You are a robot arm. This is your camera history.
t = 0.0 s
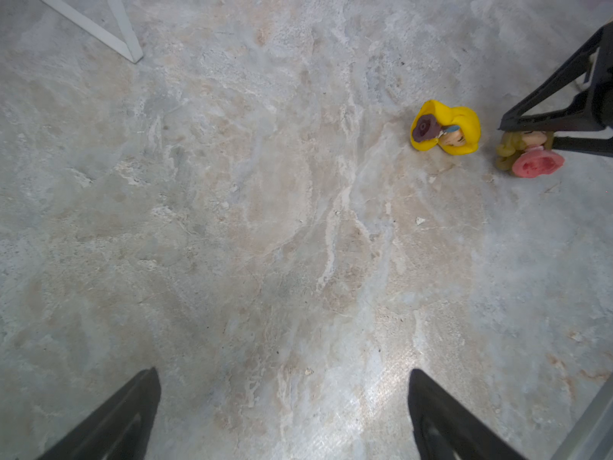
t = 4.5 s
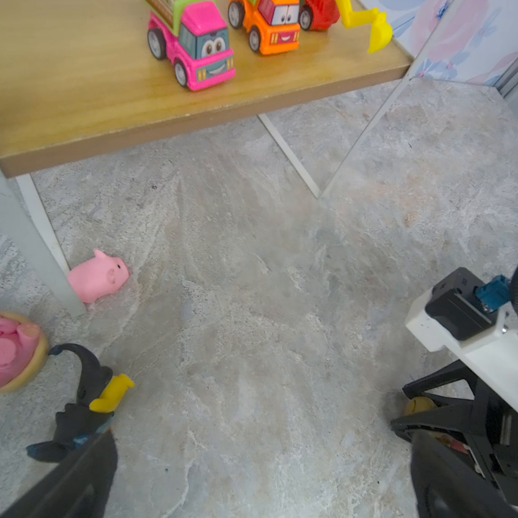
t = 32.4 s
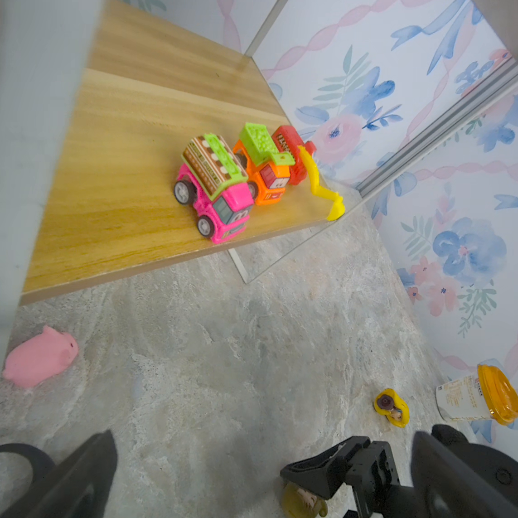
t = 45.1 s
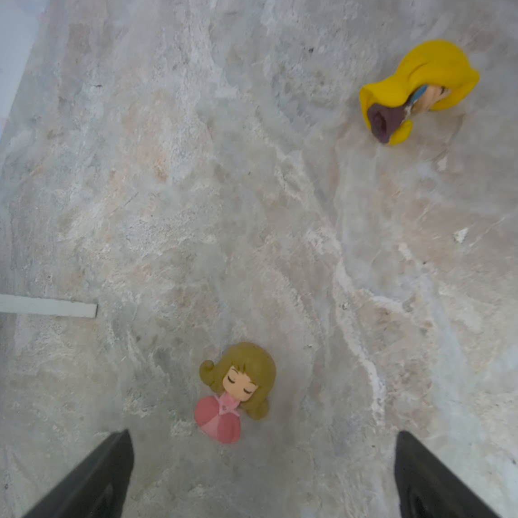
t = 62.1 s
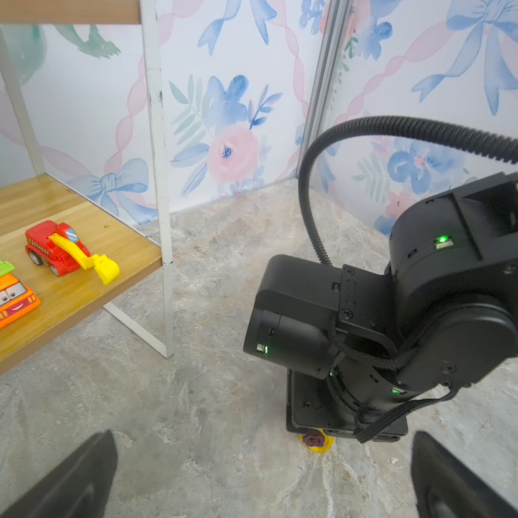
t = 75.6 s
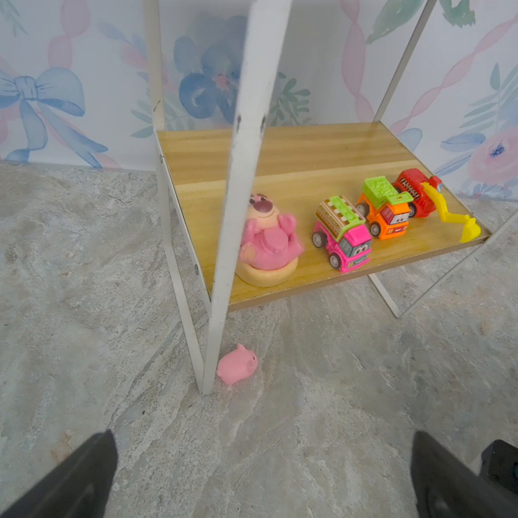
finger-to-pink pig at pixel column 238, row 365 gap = 23.3 cm
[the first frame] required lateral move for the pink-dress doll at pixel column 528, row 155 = right
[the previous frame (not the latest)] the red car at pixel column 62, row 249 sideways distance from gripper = left 15.5 cm
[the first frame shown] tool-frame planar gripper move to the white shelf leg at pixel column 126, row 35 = left 13.2 cm; up 13.3 cm
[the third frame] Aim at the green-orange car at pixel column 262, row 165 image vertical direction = up
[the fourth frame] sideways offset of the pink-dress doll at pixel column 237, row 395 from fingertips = left 1.2 cm
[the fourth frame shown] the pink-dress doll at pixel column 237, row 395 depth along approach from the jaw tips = 7.1 cm
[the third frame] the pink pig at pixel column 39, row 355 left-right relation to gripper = left
